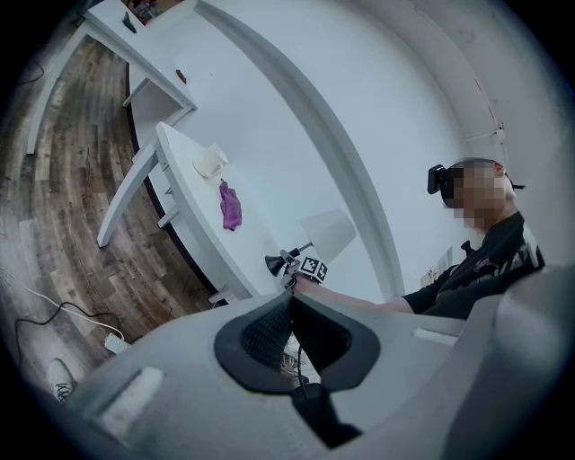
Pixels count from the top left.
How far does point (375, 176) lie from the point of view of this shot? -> 73 centimeters
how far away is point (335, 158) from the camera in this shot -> 84 centimeters
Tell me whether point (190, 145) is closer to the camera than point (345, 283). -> Yes
